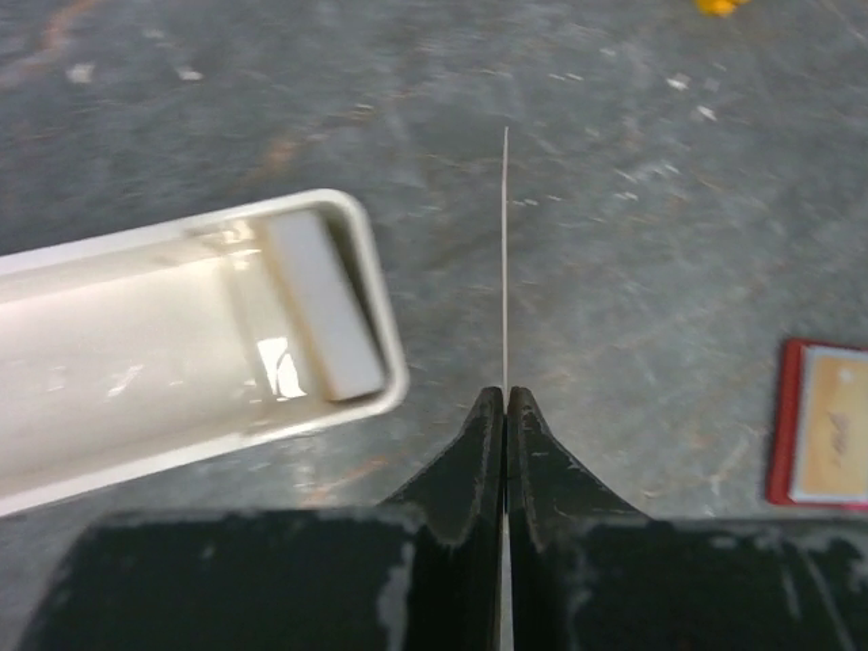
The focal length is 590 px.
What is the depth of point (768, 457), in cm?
36.6
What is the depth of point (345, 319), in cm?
25.6
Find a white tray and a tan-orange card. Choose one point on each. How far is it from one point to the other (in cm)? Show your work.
White tray: at (139, 353), depth ≈ 28.3 cm
Tan-orange card: at (837, 434), depth ≈ 36.6 cm
Offset in the image plane ≈ 38.9 cm
Depth offset = 36.6 − 28.3 = 8.3 cm
Total distance = √(offset in the image plane² + depth offset²) = √(38.9² + 8.3²) = 39.8 cm
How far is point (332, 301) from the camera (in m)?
0.255
